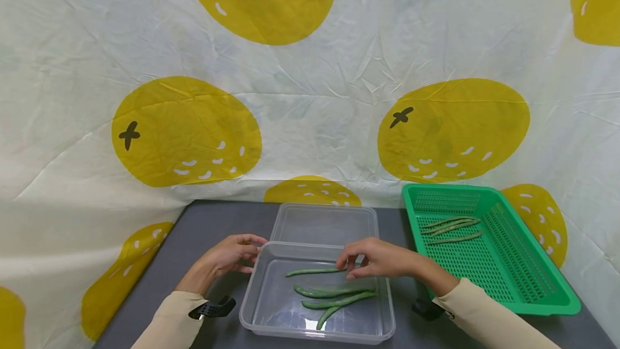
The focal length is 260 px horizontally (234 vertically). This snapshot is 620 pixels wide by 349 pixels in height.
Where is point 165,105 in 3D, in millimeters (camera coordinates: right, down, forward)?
(-312, -166, 564)

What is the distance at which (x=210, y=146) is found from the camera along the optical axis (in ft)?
2.199

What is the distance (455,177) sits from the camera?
686 mm

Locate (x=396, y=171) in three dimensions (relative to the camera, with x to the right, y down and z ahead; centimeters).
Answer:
(23.6, -0.8, 69.2)

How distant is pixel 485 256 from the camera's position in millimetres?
636

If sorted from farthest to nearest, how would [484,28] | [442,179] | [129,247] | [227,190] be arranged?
[227,190]
[442,179]
[129,247]
[484,28]

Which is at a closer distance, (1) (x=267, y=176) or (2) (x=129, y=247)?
(2) (x=129, y=247)

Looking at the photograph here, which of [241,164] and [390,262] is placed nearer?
[390,262]

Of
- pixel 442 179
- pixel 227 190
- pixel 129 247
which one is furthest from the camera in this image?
pixel 227 190

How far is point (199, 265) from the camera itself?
1.601 ft

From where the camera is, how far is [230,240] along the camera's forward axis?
56.4cm

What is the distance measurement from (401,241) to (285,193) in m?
0.359

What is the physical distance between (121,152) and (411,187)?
0.684m

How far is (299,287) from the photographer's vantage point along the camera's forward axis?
0.593 metres

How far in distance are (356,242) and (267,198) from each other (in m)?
0.389

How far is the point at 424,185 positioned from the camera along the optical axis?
2.264 feet

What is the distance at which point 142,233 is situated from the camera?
625mm

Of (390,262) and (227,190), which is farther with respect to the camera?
(227,190)

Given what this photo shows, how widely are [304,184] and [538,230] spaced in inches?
25.48

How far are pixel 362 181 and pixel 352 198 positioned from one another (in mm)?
84

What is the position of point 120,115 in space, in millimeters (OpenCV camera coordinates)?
(-369, -128, 513)

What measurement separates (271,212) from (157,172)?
0.321m

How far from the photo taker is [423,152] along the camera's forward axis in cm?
63.7
